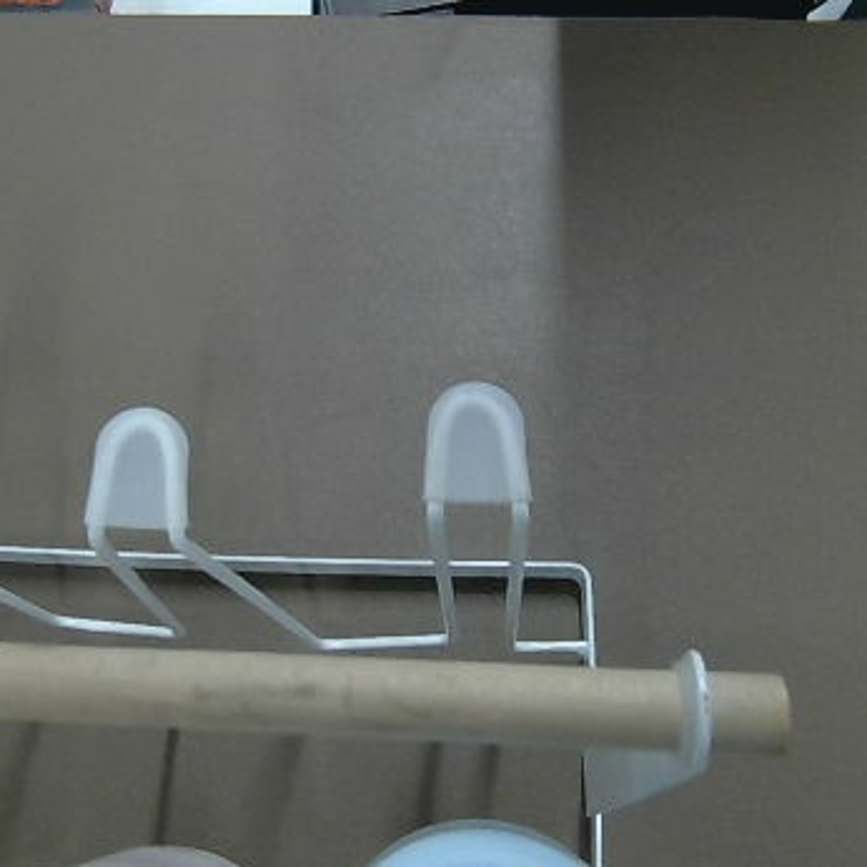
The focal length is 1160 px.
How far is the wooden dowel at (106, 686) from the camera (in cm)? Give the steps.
True span ≈ 1.3 cm
Edges: (105, 726), (108, 651)
Apparent span = √((108 − 105)² + (726 − 651)²) = 75 px
Distance = focal length × true span / apparent span = 1160 × 1.3 / 75 = 20.1 cm
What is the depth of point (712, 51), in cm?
44.8
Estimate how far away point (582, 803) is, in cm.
35.2
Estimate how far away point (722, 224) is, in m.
0.421
